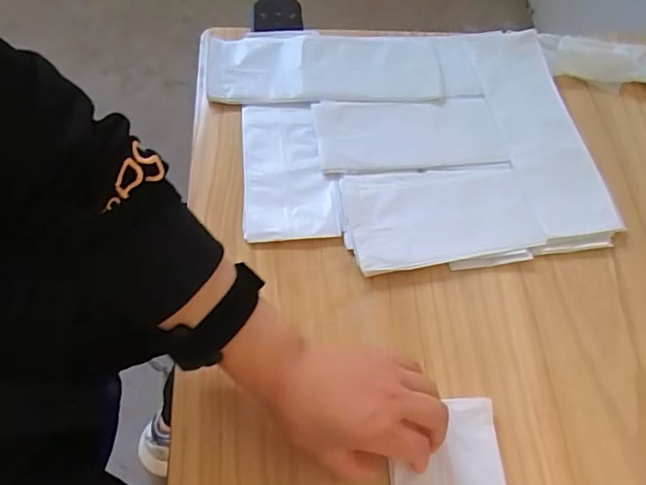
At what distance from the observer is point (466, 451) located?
38.9 cm

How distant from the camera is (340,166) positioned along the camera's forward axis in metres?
0.489

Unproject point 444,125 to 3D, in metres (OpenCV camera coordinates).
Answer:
(0.128, -0.124, 0.521)

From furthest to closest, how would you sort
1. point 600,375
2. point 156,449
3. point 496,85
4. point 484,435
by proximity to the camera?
1. point 156,449
2. point 496,85
3. point 600,375
4. point 484,435

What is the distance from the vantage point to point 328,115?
0.514 m

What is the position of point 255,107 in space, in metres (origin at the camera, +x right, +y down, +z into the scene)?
(-0.070, -0.141, 0.513)

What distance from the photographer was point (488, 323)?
0.444 metres

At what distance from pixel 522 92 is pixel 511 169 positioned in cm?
10.4

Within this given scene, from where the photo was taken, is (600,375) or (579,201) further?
(579,201)

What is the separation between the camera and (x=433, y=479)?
382 millimetres

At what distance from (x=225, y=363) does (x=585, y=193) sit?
38.7 cm

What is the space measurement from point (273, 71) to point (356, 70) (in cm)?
9.2

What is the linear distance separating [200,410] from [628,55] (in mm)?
592

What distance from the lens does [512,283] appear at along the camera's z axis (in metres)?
0.457

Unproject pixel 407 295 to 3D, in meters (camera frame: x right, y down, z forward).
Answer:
(0.075, 0.046, 0.447)

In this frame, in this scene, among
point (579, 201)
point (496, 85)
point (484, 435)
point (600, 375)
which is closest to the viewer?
point (484, 435)

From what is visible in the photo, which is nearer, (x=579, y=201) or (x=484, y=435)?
(x=484, y=435)

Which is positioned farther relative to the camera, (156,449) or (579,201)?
(156,449)

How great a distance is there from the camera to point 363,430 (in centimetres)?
33.0

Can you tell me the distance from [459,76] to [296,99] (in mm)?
187

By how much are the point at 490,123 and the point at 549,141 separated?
2.46 inches

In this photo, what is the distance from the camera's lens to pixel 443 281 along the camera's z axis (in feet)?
1.486

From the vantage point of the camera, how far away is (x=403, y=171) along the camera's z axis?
49.3 cm
